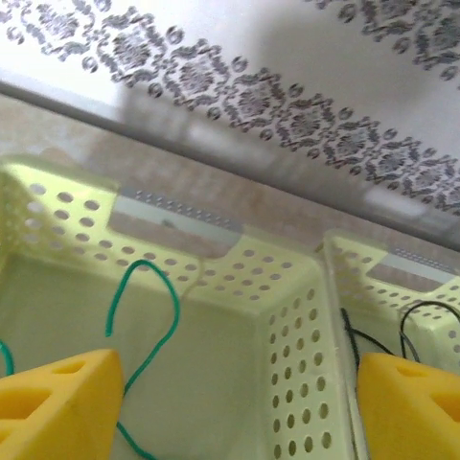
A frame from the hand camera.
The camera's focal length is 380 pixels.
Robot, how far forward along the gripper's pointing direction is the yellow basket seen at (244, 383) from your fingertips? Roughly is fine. Something like 0.13m.
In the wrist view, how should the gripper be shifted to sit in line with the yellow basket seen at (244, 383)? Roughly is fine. 0.00m to the right and 0.14m down, roughly.
